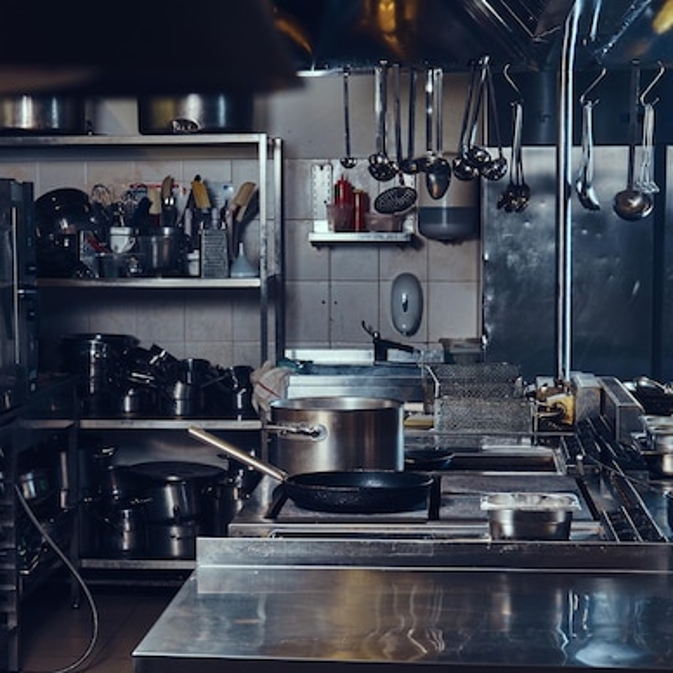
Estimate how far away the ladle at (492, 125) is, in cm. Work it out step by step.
Edge pixels: (489, 61), (486, 179)
Physical span ≈ 38.1 cm
Span in the image = √((489 − 486)² + (179 − 61)²) = 118 px
Focal length ≈ 1480 px
Depth = focal length × physical span ÷ span in the image = 1480 × 38.1 ÷ 118 = 477.9 cm
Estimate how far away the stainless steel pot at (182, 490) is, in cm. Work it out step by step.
Edge pixels: (127, 470), (226, 470)
Physical span ≈ 37.9 cm
Span in the image = 226 − 127 = 99 px
Depth = focal length × physical span ÷ span in the image = 1480 × 37.9 ÷ 99 = 566.6 cm
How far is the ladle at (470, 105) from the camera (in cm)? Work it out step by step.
Edge pixels: (473, 64), (469, 180)
Physical span ≈ 37.5 cm
Span in the image = √((473 − 469)² + (180 − 64)²) = 116 px
Depth = focal length × physical span ÷ span in the image = 1480 × 37.5 ÷ 116 = 478.4 cm
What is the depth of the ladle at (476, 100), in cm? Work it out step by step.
Edge pixels: (476, 63), (478, 175)
Physical span ≈ 35.7 cm
Span in the image = √((478 − 476)² + (175 − 63)²) = 112 px
Depth = focal length × physical span ÷ span in the image = 1480 × 35.7 ÷ 112 = 471.8 cm
